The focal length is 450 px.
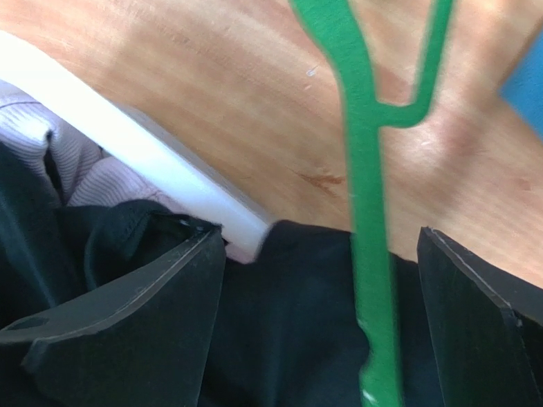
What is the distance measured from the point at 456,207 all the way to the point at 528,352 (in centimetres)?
19.2

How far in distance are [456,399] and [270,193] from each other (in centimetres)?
16.9

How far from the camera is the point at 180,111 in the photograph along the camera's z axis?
9.73 inches

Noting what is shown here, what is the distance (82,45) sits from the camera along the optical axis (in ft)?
0.792

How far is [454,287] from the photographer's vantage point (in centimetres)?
10.2

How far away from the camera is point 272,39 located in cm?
22.5

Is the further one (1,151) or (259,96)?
(259,96)

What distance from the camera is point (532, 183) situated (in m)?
0.232

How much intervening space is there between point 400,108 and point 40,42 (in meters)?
0.192

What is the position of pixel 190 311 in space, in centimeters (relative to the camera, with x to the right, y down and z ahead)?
(-2.0, 2.7, 11.5)

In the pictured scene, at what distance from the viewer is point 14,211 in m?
0.137

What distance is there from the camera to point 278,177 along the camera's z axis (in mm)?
253

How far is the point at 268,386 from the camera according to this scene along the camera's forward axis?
0.140m

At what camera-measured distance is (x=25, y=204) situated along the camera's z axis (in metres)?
0.140

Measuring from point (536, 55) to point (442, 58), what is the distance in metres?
0.046

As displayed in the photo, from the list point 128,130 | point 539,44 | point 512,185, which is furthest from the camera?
point 512,185

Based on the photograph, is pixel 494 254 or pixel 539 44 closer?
pixel 539 44

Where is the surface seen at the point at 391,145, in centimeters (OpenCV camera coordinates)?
(6.6, -3.2, 23.6)

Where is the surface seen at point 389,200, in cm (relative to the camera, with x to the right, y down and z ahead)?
(6.7, -0.2, 24.8)

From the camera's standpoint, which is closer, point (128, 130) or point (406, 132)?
point (128, 130)

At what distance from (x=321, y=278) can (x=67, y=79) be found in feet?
0.317

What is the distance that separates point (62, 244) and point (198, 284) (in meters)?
0.050

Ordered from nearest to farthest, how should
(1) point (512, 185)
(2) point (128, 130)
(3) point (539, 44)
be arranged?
(2) point (128, 130)
(3) point (539, 44)
(1) point (512, 185)
